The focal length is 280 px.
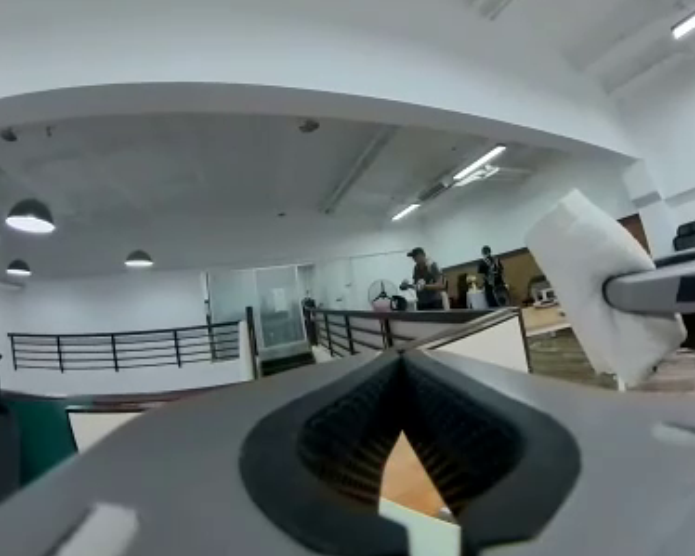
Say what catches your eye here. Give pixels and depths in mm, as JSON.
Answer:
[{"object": "cloth", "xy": [593, 283], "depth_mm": 176}]

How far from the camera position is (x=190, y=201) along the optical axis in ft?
15.597

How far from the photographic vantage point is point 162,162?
3511mm

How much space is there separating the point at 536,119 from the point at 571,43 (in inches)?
74.84

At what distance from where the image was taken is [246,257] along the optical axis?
5.462 meters

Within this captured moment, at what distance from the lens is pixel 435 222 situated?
5.924 m

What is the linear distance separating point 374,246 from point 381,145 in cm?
260.5

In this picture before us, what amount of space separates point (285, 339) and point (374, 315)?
11.424 ft

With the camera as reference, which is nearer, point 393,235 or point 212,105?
point 212,105

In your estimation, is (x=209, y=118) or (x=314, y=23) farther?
(x=209, y=118)

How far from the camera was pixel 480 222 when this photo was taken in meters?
4.990

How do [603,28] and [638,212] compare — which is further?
[638,212]

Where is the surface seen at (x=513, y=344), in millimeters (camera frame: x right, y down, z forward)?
(775, 353, 1207)

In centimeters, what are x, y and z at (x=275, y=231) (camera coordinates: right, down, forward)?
(-144.1, -89.3, 560.3)

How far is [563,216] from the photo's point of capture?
0.186 meters

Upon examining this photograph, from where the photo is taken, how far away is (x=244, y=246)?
17.845 feet

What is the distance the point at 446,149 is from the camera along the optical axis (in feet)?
13.188

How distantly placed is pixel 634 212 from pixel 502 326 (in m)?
3.884
